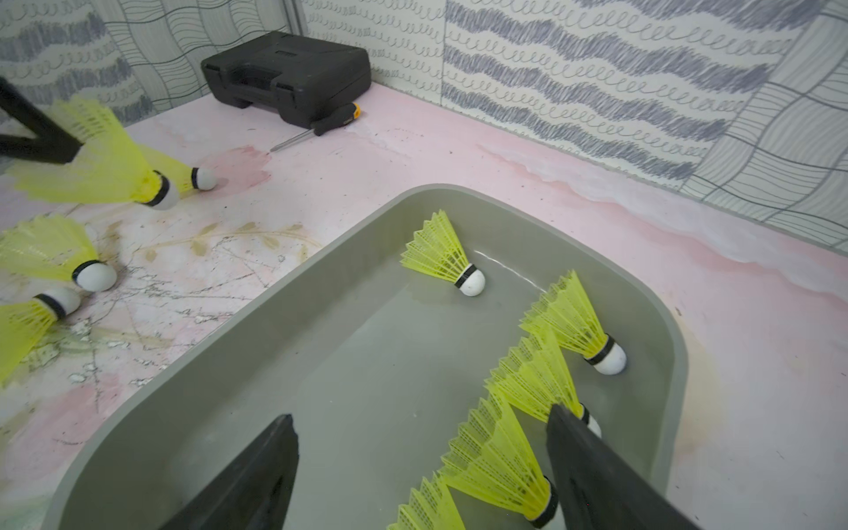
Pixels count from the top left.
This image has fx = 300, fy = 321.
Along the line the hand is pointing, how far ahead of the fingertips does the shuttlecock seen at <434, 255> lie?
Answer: 18.7 centimeters.
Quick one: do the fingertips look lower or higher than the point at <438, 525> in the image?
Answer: Higher.
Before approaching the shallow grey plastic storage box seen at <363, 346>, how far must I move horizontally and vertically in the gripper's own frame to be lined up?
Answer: Left 5.1 centimeters / down 9.3 centimeters.
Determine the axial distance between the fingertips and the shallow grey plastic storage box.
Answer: 13.9 centimeters.
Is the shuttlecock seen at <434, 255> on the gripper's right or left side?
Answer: Right.
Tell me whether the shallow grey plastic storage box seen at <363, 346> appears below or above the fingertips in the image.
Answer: Above.
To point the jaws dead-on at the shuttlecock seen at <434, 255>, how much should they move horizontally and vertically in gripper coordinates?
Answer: Right 1.1 centimeters / down 3.2 centimeters.
